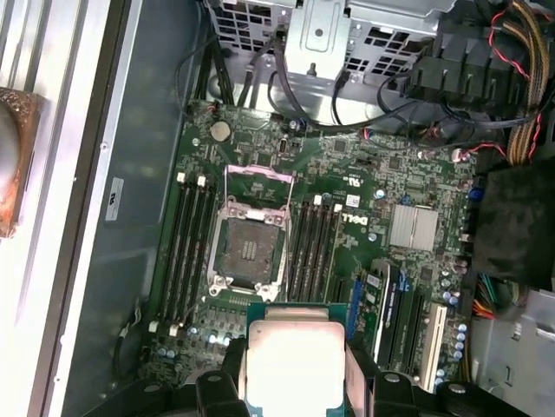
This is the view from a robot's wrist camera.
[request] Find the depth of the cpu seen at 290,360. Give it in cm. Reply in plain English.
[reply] I'd estimate 15.0 centimeters.
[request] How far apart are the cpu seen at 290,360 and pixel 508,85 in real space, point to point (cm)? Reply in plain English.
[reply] Straight line: 28.6 centimeters.
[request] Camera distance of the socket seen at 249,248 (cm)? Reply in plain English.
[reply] It's 34.7 centimeters away.
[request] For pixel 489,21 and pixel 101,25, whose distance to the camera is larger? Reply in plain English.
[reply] pixel 101,25
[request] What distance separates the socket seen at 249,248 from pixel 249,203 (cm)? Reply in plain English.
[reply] Roughly 4.5 centimeters in a straight line.
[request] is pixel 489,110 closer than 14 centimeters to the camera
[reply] No
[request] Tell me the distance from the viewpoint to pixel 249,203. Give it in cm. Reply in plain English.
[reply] Estimated at 35.1 centimeters.
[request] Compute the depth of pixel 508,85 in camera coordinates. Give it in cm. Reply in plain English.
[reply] Pixel 508,85 sits about 28.3 centimeters away.
